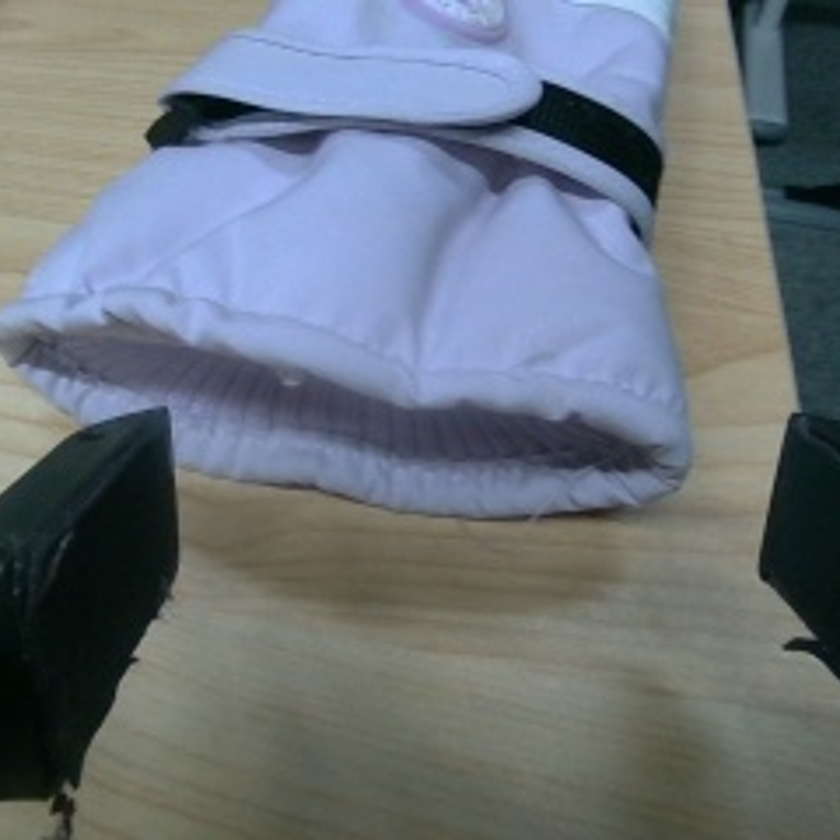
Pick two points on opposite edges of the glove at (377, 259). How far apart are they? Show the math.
Actual size ≈ 10.3 cm
Opposite edges: (43, 259), (649, 259)
Size in the image = 649 - 43 = 606 px
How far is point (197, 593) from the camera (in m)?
0.123
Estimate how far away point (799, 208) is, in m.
1.186
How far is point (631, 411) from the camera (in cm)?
10.8
